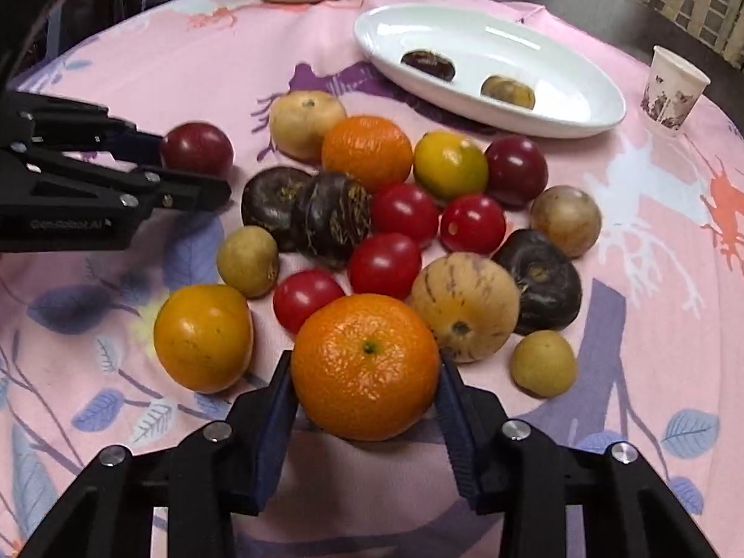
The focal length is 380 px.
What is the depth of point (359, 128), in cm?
17.7
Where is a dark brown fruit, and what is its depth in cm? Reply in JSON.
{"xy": [270, 192], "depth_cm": 16.8}
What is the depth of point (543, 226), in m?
0.18
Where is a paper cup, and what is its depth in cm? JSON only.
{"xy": [669, 94], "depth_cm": 25.9}
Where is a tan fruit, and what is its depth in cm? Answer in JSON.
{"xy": [463, 294], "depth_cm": 12.4}
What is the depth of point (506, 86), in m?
0.22
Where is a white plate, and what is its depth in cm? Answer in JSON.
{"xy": [578, 102], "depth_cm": 28.7}
